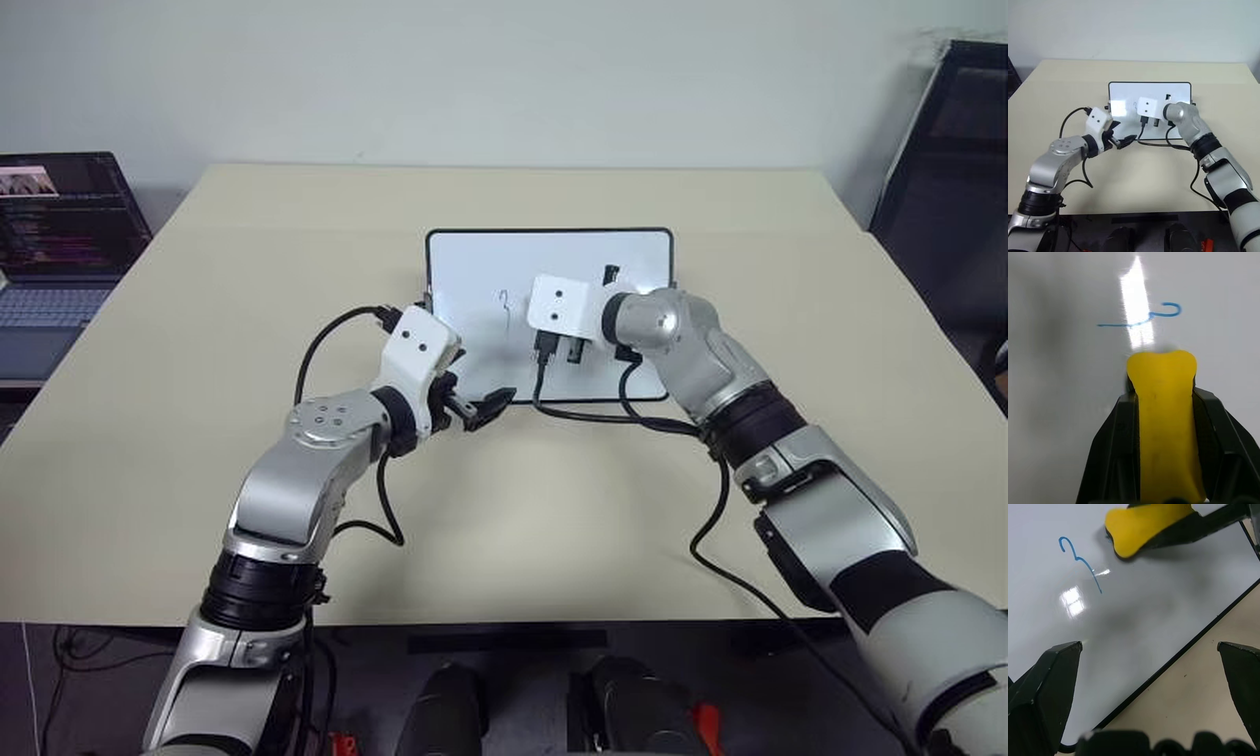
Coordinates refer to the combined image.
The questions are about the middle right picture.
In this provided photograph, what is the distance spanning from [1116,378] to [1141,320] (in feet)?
0.126

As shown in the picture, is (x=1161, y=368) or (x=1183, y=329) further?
(x=1183, y=329)

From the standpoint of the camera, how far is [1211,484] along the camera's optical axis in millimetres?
66

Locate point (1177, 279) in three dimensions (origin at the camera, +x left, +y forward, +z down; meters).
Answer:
(-0.027, 0.129, -0.062)

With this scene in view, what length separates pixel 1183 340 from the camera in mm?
126

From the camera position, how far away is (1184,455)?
79 mm

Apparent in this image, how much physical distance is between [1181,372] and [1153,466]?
0.138ft

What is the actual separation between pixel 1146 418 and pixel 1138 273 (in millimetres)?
92

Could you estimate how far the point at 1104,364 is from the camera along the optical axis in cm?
12.0

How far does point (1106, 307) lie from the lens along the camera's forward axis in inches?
4.89

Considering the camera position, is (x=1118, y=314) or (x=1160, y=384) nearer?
(x=1160, y=384)

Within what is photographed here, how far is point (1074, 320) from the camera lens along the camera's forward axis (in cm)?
12.2

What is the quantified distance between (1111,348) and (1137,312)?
1.08 inches

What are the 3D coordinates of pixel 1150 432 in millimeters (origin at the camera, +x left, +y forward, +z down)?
(-7, 83, 22)

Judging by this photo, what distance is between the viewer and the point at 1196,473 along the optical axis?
0.076 metres

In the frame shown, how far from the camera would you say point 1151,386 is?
9.2 centimetres

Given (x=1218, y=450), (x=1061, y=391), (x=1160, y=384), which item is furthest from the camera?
(x=1061, y=391)

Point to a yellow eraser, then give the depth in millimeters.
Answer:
(1162, 410), 87 millimeters
